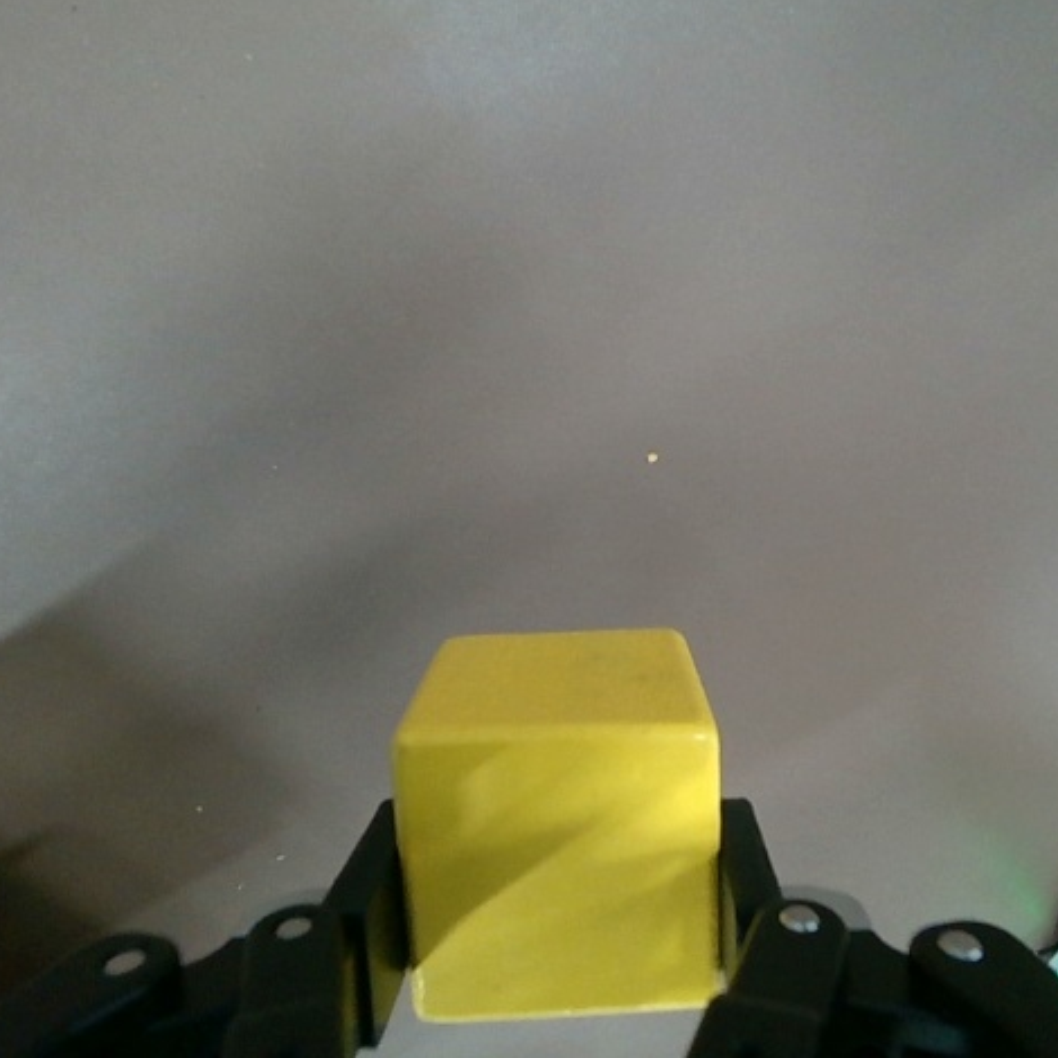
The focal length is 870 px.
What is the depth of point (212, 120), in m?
0.331
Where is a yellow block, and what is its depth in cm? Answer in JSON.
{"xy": [557, 755], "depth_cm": 13.1}
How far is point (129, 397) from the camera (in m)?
0.369
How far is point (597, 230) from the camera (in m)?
0.372
